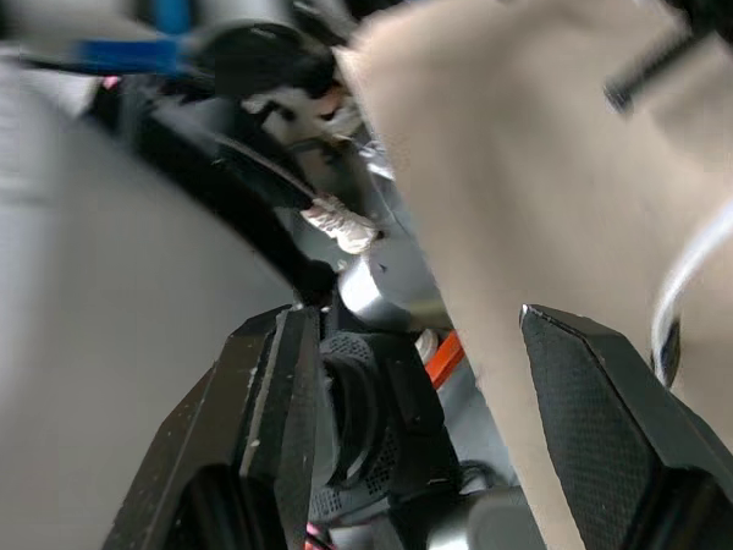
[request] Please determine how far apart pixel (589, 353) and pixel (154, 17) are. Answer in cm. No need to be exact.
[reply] About 24 cm.
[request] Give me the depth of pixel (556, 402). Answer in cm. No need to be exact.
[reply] Maybe 9 cm.
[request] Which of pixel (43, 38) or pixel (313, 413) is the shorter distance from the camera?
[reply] Pretty sure it's pixel (313, 413).
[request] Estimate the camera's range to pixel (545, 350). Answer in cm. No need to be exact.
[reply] About 9 cm.
